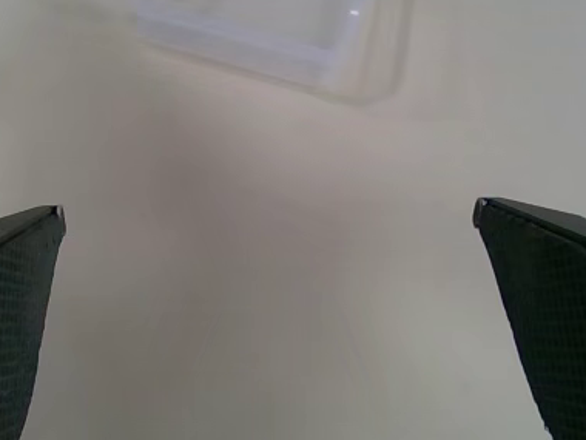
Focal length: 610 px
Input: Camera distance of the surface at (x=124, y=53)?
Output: Somewhere near 26.7 centimeters.
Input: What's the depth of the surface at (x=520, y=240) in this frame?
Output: The camera is 9.4 centimeters from the surface at (x=520, y=240).
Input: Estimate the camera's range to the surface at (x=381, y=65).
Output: About 29.4 centimeters from the camera.
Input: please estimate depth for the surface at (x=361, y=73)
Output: It's roughly 28.8 centimeters from the lens.
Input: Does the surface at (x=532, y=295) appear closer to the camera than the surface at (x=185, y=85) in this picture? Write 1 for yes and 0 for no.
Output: 1
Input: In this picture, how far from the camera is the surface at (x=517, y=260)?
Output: The surface at (x=517, y=260) sits about 9.5 centimeters away.
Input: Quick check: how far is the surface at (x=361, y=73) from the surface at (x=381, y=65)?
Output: Roughly 1.3 centimeters.
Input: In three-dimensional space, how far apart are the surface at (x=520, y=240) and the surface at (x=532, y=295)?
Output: The distance is about 0.8 centimeters.
